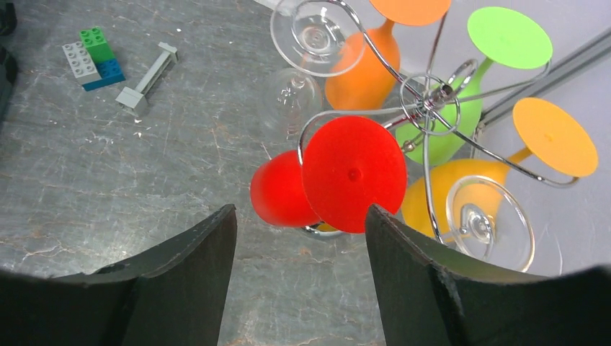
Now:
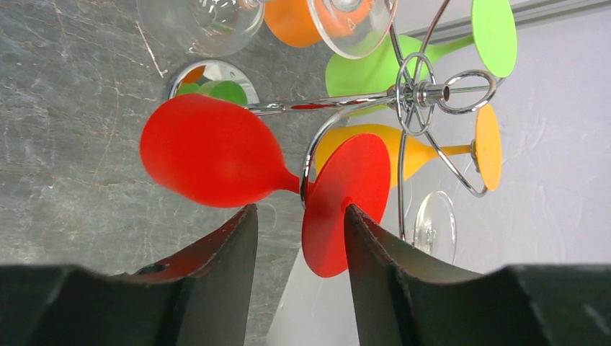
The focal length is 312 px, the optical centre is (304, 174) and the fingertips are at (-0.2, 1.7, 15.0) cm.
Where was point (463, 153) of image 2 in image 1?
[529, 155]
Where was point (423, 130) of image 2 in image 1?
[450, 130]
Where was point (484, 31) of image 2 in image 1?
[491, 36]
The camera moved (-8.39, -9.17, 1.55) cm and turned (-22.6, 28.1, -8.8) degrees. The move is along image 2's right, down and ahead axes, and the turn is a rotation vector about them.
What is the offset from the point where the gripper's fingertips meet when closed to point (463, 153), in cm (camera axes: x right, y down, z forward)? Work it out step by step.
Match in image 1: (529, 155)
Lens distortion: small
With the camera's turn undone = (529, 155) rotated by (22.6, -28.1, 8.8) degrees = (363, 58)
Parallax in x = 363 - 463 = -100 px
Pixels from centre = 363 - 304 = 59 px
Depth = (focal length * move right - pixels from centre * move ahead) / parallax = (312 * (-8.39) - 59 * 1.55) / (-100) = (-2617.68 - 91.45) / (-100) = -2709.13 / (-100) = 27.1 cm
Right of the camera ~ 14.0 cm
Down from the camera ~ -1.8 cm
Offset = (right, down, depth) - fingertips = (14.0, -1.8, 27.1) - (-0.2, 1.7, 15.0) = (14.2, -3.5, 12.1) cm
Between the fingers? no
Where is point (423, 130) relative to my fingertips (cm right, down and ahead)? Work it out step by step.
Match in image 1: (450, 130)
Lens distortion: small
With the camera's turn undone = (450, 130) rotated by (22.6, -28.1, 8.8) degrees = (308, 13)
Parallax in y = 13 - 130 = -117 px
Pixels from centre = 13 - 174 = -161 px
Depth = (focal length * move down - pixels from centre * move ahead) / parallax = (312 * (-9.17) - (-161) * 1.55) / (-117) = (-2861.04 - (-249.55)) / (-117) = -2611.49 / (-117) = 22.3 cm
Right of the camera = (x - centre x) * depth / focal length = (423 - 304) * 22.3 / 312 = 8.5 cm
Down from the camera = (y - centre y) * depth / focal length = (130 - 174) * 22.3 / 312 = -3.1 cm
Offset = (right, down, depth) - fingertips = (8.5, -3.1, 22.3) - (-0.2, 1.7, 15.0) = (8.7, -4.8, 7.3) cm
Between the fingers? no
